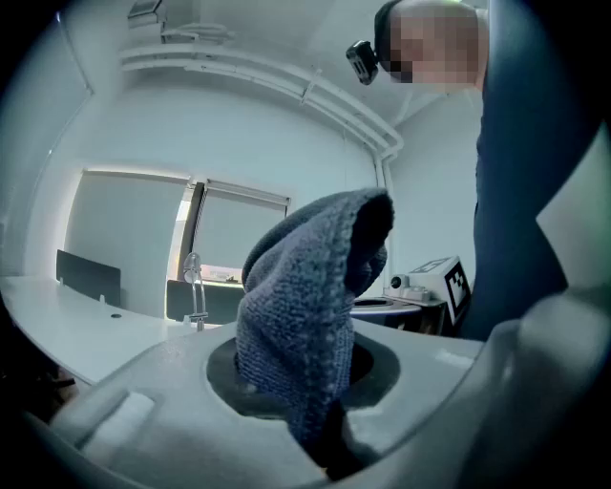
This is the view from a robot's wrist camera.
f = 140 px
Guess how far pixel <370, 167> is from the lens. Roughly is fine.
Answer:
The depth is 168 cm.
Guess how far pixel <276, 214> is from the lens. Roughly is fine.
Answer:
The depth is 122 cm.
Guess how far pixel <204, 268> is from the lens. Roughly is fine.
Answer:
The depth is 117 cm.
Guess how far pixel <211, 171> is from the lens. Roughly is fine.
Answer:
The depth is 89 cm.
Guess how far pixel <213, 212> is from the lens. Roughly is fine.
Answer:
The depth is 100 cm.
